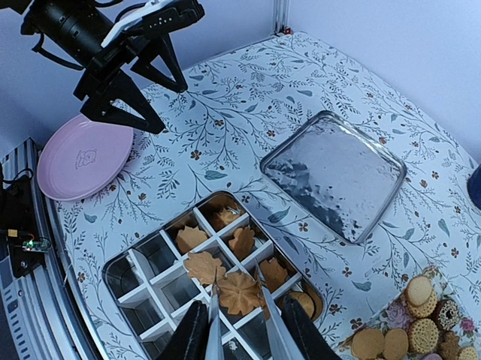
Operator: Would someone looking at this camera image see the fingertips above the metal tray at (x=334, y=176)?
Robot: no
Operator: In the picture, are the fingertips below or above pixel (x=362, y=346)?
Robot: above
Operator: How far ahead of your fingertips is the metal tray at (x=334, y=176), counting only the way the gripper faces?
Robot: 26.6cm
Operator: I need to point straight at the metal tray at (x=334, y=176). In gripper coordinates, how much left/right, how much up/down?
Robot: 13.8cm right and 6.4cm down
